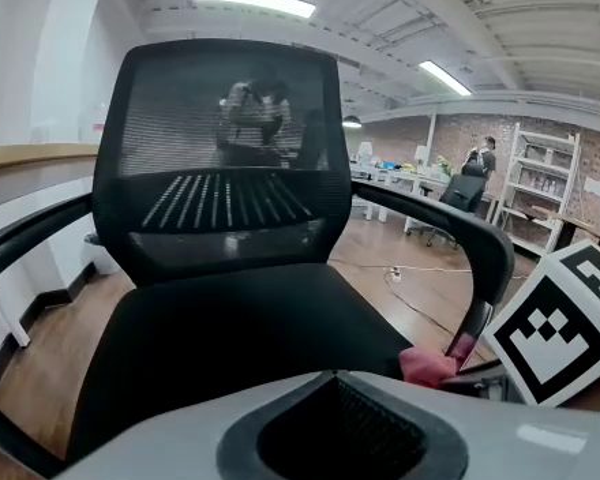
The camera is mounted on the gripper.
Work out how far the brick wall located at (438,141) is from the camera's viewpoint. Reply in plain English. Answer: Roughly 3.81 m from the viewpoint.
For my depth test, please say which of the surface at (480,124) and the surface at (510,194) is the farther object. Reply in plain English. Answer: The surface at (480,124), I'd say.
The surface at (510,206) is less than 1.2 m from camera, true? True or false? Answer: false
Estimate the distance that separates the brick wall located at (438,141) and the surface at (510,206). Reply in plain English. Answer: Straight line: 2.09 m.
